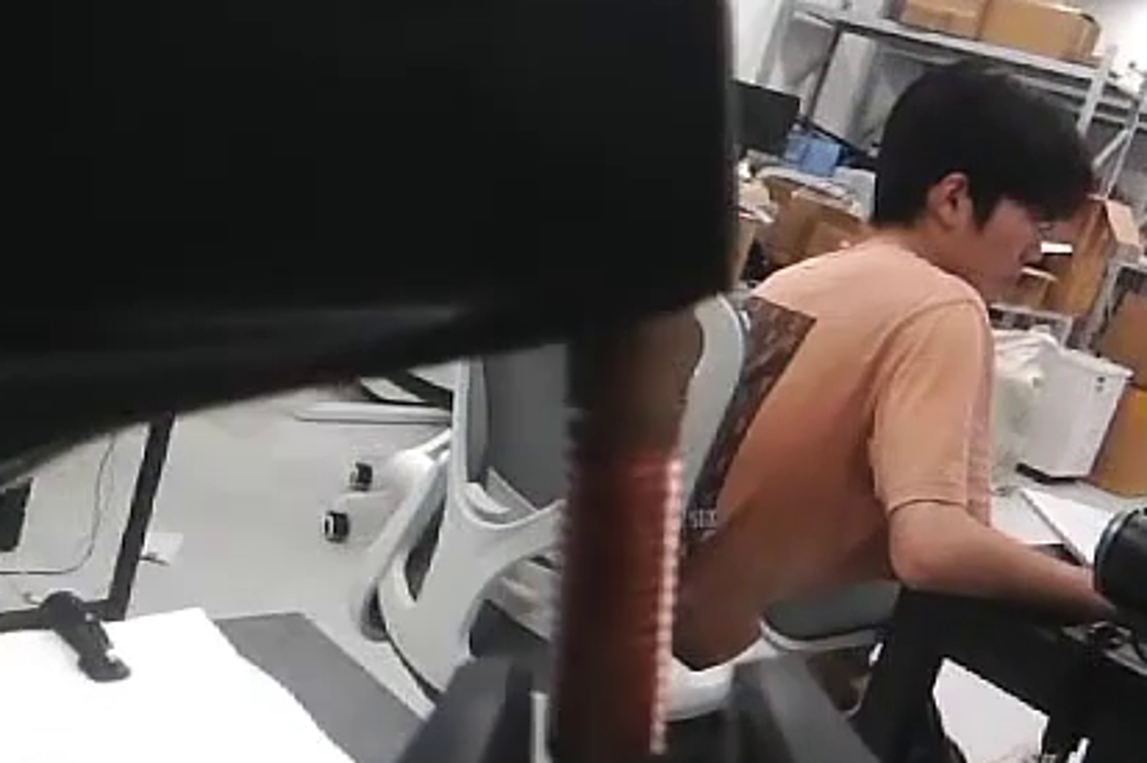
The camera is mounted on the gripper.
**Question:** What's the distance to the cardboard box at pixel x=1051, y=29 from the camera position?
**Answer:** 637 centimetres

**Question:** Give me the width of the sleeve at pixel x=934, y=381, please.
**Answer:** 12 centimetres

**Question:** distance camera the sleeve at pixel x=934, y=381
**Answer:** 141 centimetres

